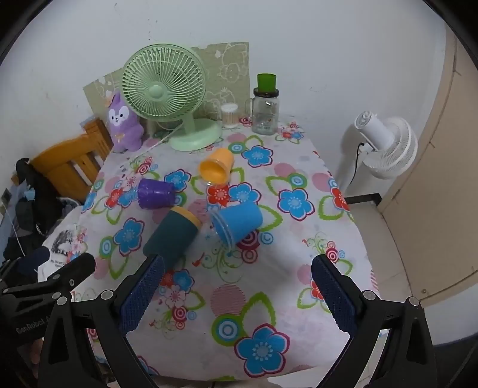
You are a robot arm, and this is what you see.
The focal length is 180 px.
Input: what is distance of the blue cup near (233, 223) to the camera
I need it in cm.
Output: 29.0 cm
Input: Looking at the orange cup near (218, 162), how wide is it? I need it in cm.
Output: 6.8 cm
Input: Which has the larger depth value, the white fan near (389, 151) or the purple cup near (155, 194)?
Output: the white fan
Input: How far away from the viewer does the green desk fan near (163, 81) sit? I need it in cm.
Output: 30.8 cm
